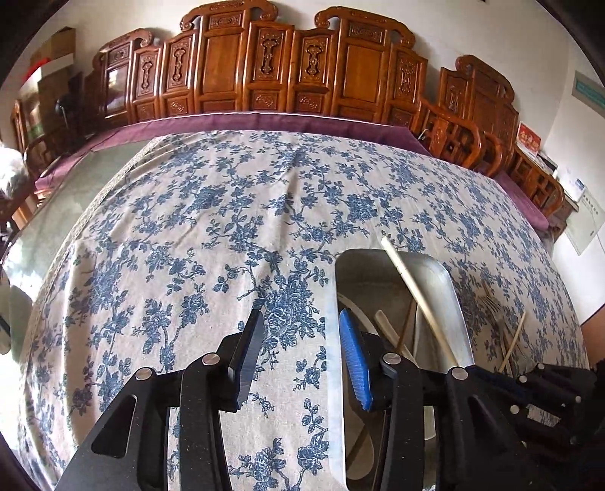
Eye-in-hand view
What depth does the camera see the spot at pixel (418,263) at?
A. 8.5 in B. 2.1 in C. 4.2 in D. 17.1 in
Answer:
A
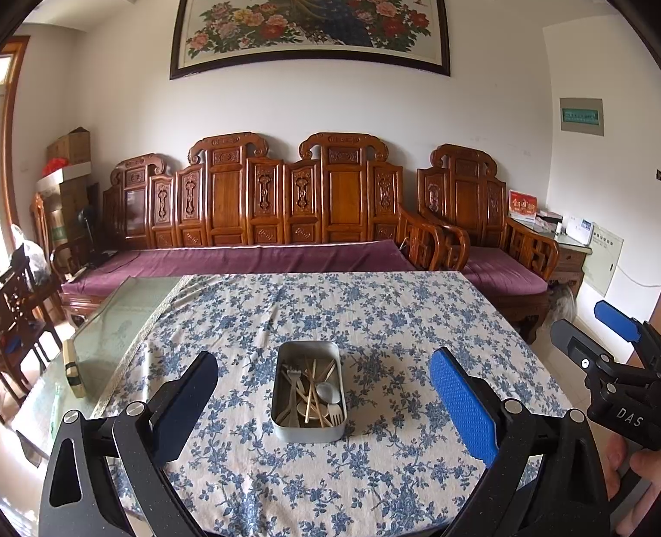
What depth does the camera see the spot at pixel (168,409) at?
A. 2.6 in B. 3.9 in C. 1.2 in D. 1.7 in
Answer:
A
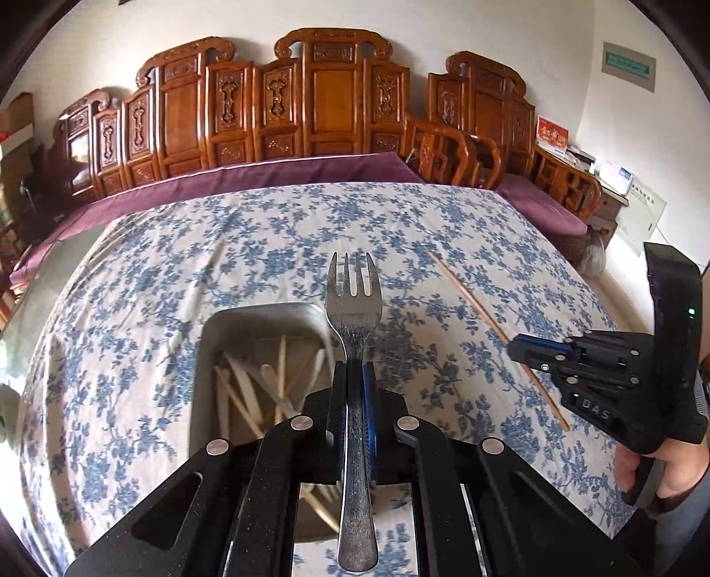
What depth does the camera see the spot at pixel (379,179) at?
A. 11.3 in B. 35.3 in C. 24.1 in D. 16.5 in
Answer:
B
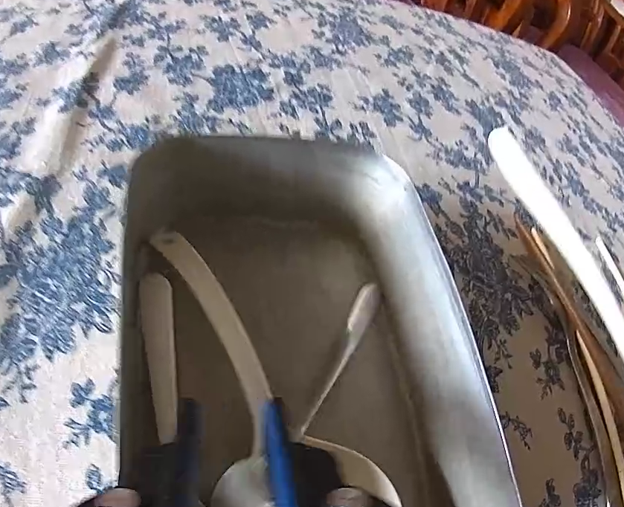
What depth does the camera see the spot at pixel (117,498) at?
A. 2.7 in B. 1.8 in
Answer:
A
